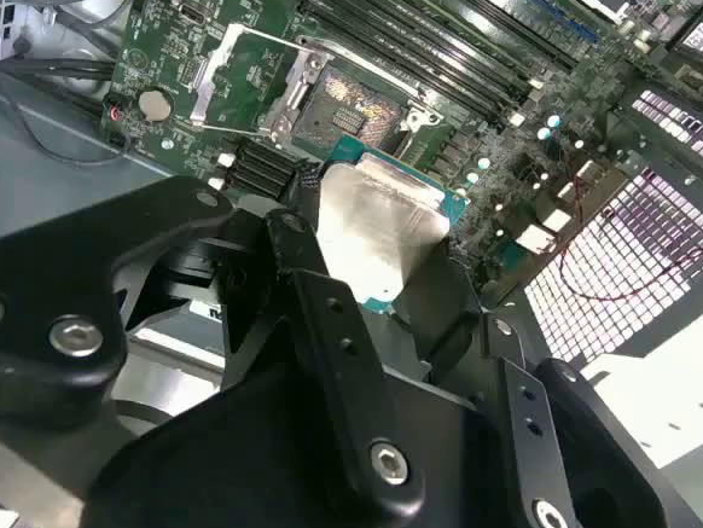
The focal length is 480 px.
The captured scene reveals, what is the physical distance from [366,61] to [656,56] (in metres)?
0.15

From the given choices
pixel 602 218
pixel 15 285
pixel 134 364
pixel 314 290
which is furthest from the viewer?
pixel 134 364

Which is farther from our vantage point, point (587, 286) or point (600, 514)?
point (587, 286)

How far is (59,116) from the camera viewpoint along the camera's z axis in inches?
12.10

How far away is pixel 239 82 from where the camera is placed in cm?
29.5

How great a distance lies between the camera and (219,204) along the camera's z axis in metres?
0.10

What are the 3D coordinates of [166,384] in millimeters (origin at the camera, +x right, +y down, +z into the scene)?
(-152, 99, 391)

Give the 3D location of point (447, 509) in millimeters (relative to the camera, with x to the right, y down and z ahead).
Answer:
(14, 35, 68)

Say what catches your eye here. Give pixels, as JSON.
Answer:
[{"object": "cpu cover", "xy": [211, 76]}]

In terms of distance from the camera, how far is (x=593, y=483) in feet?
0.31

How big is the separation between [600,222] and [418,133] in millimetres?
128

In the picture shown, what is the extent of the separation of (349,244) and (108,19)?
0.21 metres

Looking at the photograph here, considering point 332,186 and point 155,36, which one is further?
point 155,36

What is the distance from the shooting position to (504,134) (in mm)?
313

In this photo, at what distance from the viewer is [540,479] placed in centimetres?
7.4

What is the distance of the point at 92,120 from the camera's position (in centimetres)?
32.0

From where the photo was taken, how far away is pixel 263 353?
90 millimetres

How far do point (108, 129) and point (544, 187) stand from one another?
298mm
